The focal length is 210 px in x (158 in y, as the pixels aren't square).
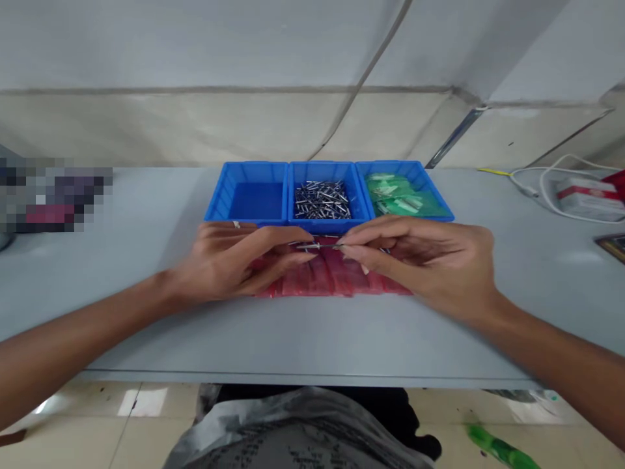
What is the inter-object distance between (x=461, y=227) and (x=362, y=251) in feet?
0.214

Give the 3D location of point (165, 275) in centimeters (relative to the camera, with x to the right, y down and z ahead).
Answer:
(-13.5, 5.1, 17.9)

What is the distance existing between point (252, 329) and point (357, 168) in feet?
1.000

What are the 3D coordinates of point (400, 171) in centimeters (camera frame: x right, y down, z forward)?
(13.7, -13.1, 33.3)

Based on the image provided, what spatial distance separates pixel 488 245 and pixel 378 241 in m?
0.073

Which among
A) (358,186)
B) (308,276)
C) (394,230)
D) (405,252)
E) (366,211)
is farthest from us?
(358,186)

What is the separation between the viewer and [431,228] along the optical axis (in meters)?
0.144

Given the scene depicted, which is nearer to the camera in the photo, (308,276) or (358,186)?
(308,276)

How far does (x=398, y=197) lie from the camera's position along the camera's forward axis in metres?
0.276

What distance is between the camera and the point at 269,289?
8.50 inches

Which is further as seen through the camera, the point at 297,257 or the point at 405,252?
the point at 405,252

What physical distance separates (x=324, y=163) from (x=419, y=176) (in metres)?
0.142

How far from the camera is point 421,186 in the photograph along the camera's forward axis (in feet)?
1.010

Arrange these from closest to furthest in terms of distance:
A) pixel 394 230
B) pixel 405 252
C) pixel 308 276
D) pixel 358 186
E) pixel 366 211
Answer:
pixel 394 230 < pixel 405 252 < pixel 308 276 < pixel 366 211 < pixel 358 186

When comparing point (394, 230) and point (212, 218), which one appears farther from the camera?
point (212, 218)

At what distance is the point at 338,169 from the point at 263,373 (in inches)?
13.86

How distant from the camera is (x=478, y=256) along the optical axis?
0.142m

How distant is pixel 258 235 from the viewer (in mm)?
127

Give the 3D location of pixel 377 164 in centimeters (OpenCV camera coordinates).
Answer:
(9.9, -14.4, 32.6)

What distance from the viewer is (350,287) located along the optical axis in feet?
0.737

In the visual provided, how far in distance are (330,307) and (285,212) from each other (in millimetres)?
148

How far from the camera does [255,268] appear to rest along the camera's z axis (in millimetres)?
168

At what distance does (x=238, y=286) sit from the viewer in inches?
6.12
